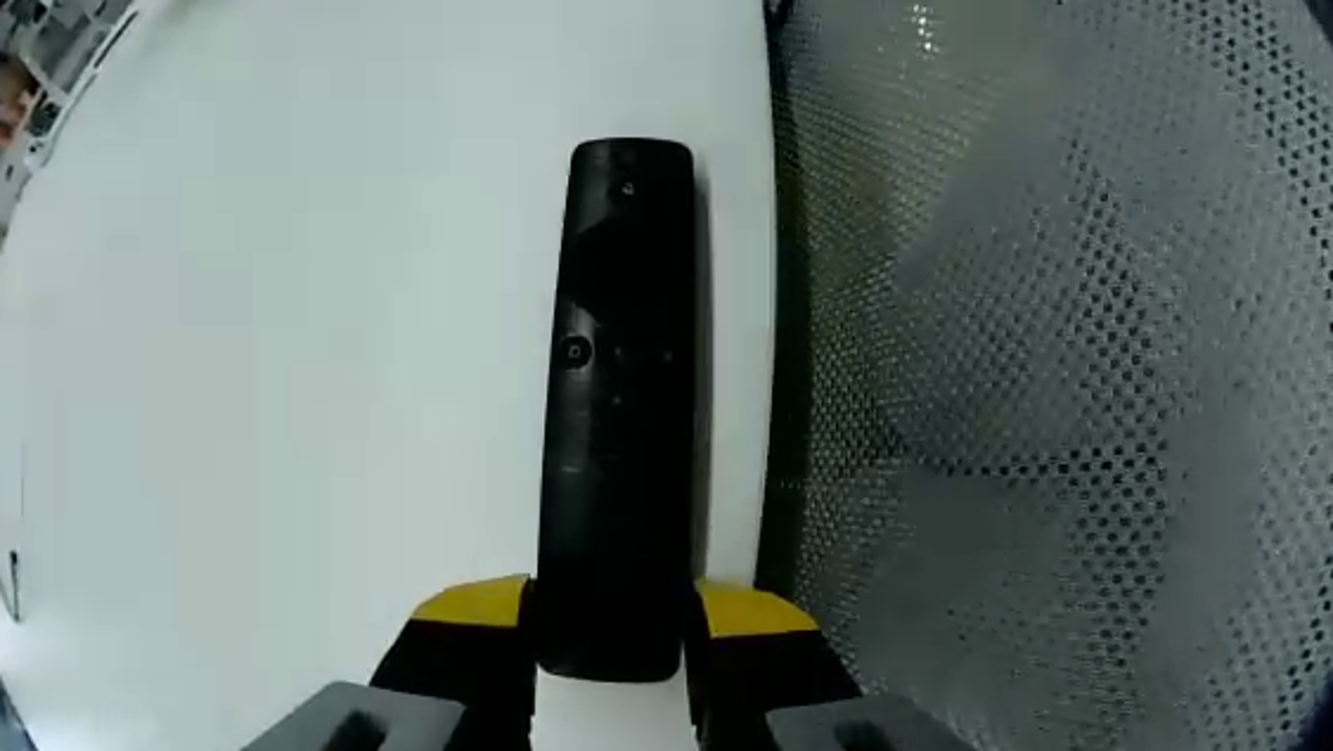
the long black remote control width estimate:
3.5 cm
camera-to-long black remote control distance:
10.7 cm
